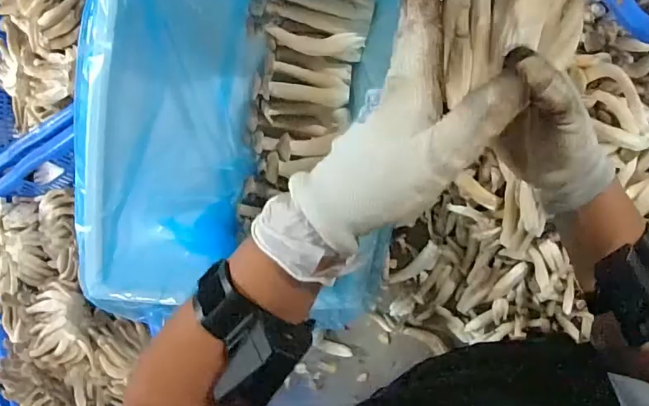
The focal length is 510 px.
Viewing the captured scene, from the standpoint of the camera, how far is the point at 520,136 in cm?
33.6

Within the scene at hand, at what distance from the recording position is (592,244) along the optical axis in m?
0.34

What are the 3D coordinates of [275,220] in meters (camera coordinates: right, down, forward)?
(-0.027, 0.010, 0.281)

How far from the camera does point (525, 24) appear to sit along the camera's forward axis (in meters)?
0.27

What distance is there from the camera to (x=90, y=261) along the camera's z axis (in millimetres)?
473

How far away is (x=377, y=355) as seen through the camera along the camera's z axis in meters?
0.67

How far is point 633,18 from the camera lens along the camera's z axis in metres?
0.39

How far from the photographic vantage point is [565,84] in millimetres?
287

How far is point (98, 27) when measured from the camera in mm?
393

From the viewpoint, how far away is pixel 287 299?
29.6 centimetres

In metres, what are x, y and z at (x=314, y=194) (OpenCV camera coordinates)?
(-0.005, -0.004, 0.269)
